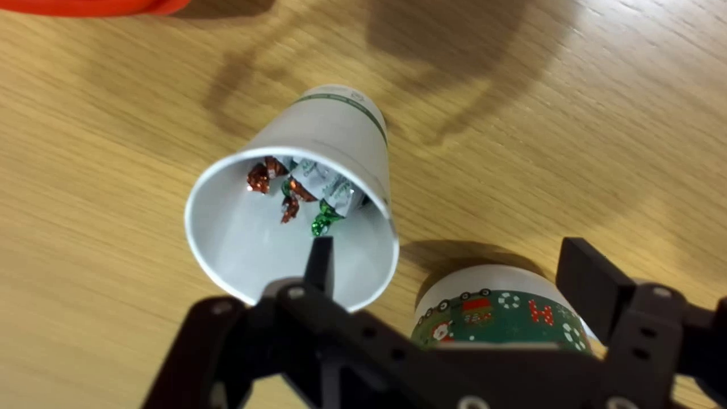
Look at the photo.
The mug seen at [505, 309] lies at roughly 24.3 centimeters from the camera.
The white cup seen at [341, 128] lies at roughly 18.2 centimeters from the camera.
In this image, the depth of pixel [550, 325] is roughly 23.5 centimeters.
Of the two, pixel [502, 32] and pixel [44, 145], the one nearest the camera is pixel [502, 32].
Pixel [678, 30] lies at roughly 20.4 centimeters from the camera.
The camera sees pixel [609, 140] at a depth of 24.0 centimeters.
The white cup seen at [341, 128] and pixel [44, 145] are 24.1 centimeters apart.
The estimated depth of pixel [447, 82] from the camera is 23.3 centimeters.
